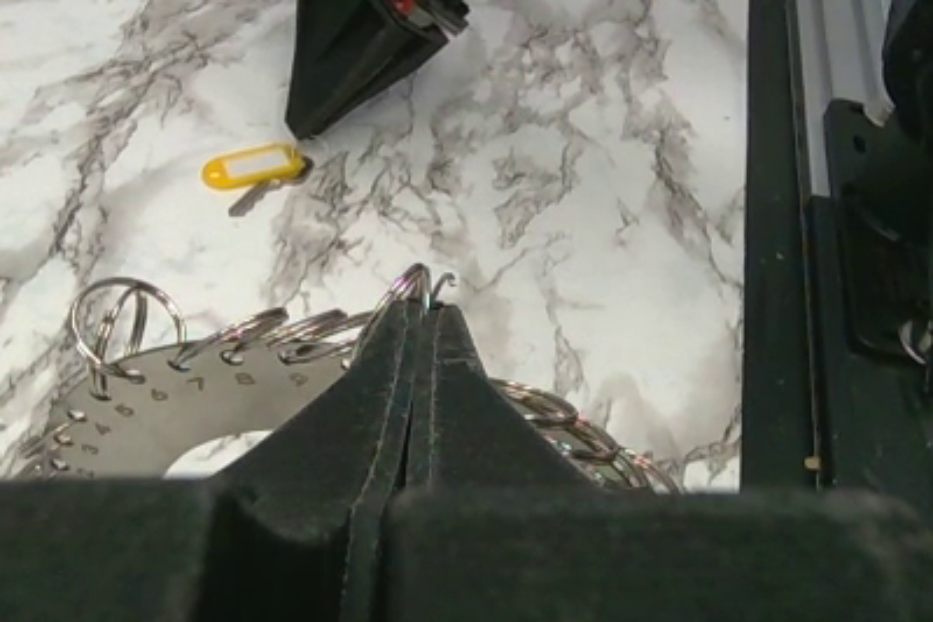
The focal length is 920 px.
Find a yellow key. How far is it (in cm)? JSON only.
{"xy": [276, 161], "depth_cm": 45.5}
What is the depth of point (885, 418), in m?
0.388
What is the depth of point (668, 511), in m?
0.033
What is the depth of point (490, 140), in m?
0.492
